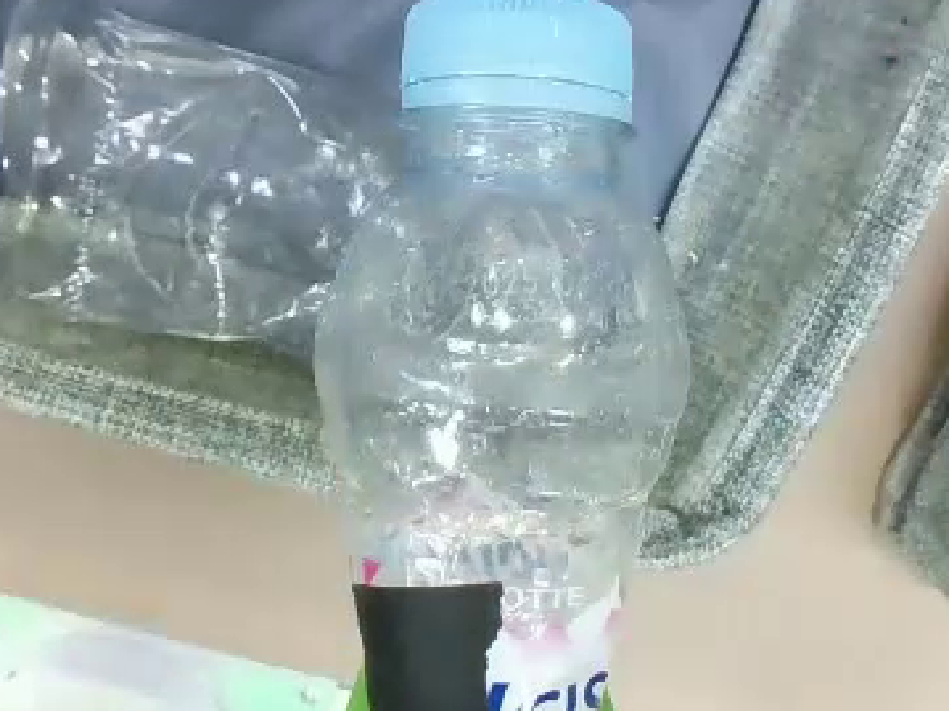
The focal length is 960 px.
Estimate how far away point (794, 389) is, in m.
0.246
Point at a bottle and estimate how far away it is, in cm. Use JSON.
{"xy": [500, 347], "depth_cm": 10.4}
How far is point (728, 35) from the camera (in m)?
0.259
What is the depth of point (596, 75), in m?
0.111
